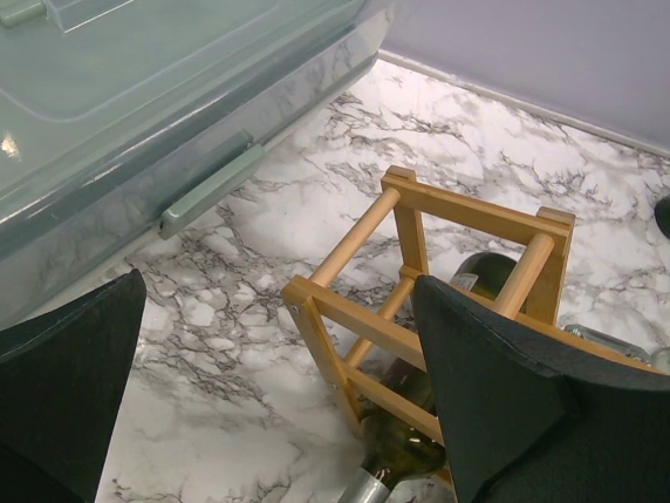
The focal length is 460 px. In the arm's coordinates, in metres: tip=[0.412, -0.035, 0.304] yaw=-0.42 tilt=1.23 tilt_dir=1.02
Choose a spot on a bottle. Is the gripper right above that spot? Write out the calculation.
Bottle: pixel (401, 453)
Spot straight below the gripper: (176, 349)
Offset right in the image: about 0.161 m
Offset up in the image: about -0.079 m
Image right, in the arm's axes = (cos(yaw), sin(yaw)) = (cos(-0.42), sin(-0.42)) = (0.913, -0.408)
Image up, in the arm's axes = (-sin(yaw), cos(yaw)) = (0.408, 0.913)
Move = offset right * image right + offset up * image up = 0.161 * (0.913, -0.408) + (-0.079) * (0.408, 0.913) = (0.115, -0.138) m
New position = tip + move = (0.412, -0.035) + (0.115, -0.138) = (0.527, -0.173) m
Distance to move = sqrt(0.115^2 + (-0.138)^2) = 0.180 m
Lined up (within 0.02 m)? 0.180 >= 0.02, so no
